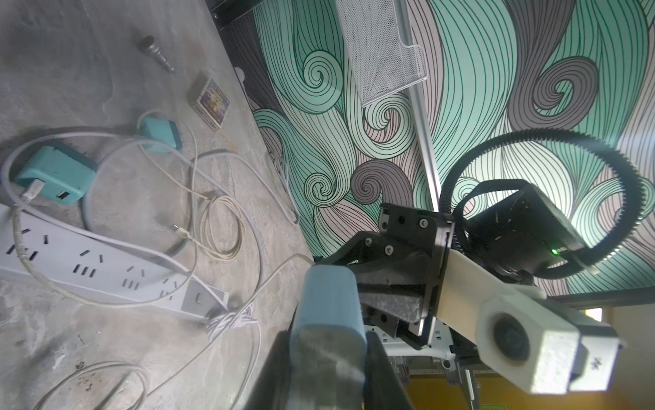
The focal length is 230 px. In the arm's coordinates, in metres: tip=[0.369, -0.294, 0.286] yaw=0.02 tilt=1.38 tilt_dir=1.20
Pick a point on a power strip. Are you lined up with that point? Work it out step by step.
Power strip: pixel (101, 272)
Going straight down, the gripper lands at: (26, 372)
Offset right in the picture ≈ 0.001 m
Offset up in the picture ≈ 0.079 m
Picture right, in the arm's axes = (cos(yaw), sin(yaw)) = (cos(0.02), sin(0.02)) = (1.000, 0.020)
Picture up, in the arm's axes = (-sin(yaw), cos(yaw)) = (-0.020, 1.000)
Move = offset right × picture right + offset up × picture up = 0.001 × (1.000, 0.020) + 0.079 × (-0.020, 1.000) = (-0.001, 0.079) m
New position = tip + move = (0.369, -0.294) + (-0.001, 0.079) = (0.368, -0.215) m
Length of the move = √((-0.001)² + 0.079²) = 0.079 m
Lined up (within 0.02 m)? 0.079 ≥ 0.02, so no
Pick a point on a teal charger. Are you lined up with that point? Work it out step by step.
Teal charger: pixel (58, 165)
Going straight down, the gripper lands at: (26, 372)
Offset right in the picture ≈ -0.076 m (as if seen from straight overhead; perspective puts the point's pixel right of the landing spot)
Offset up in the picture ≈ 0.151 m
Picture right, in the arm's axes = (cos(yaw), sin(yaw)) = (cos(0.02), sin(0.02)) = (1.000, 0.020)
Picture up, in the arm's axes = (-sin(yaw), cos(yaw)) = (-0.020, 1.000)
Move = offset right × picture right + offset up × picture up = -0.076 × (1.000, 0.020) + 0.151 × (-0.020, 1.000) = (-0.079, 0.149) m
New position = tip + move = (0.369, -0.294) + (-0.079, 0.149) = (0.290, -0.145) m
Length of the move = √((-0.079)² + 0.149²) = 0.169 m
Lined up (within 0.02 m)? 0.169 ≥ 0.02, so no
